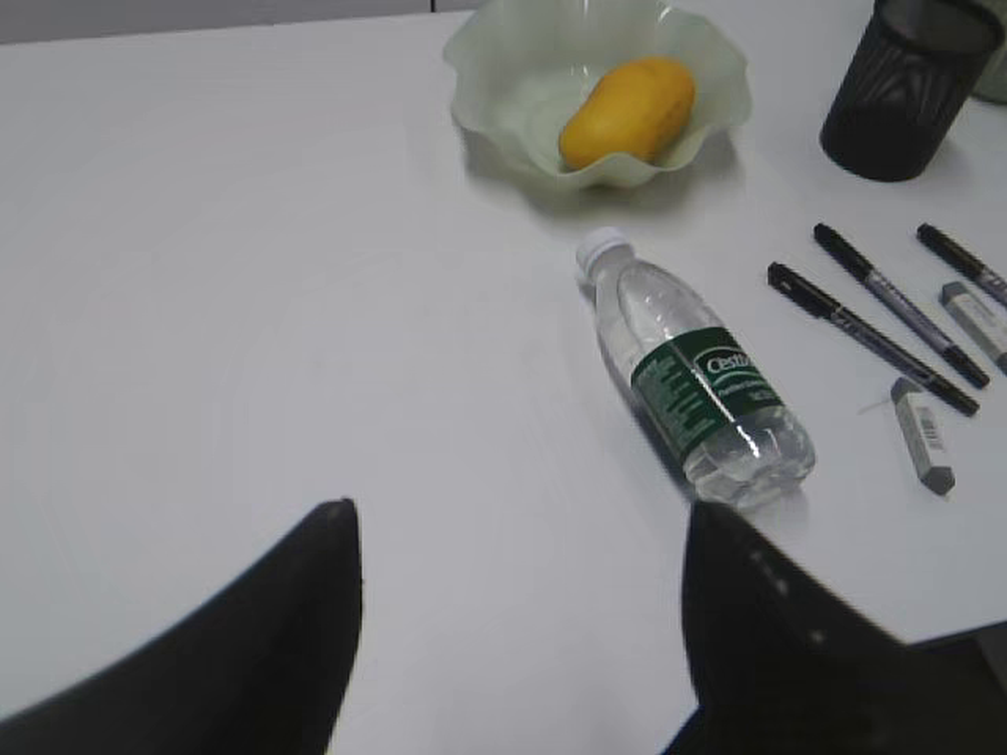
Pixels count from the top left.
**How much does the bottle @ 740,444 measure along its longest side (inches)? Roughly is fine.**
7

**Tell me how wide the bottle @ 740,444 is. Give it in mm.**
56

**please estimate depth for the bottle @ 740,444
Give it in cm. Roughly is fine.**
35

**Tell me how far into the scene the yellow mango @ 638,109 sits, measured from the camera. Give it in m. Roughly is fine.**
0.50

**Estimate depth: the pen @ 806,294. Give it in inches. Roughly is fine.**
18

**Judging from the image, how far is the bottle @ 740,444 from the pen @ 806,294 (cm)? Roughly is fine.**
16

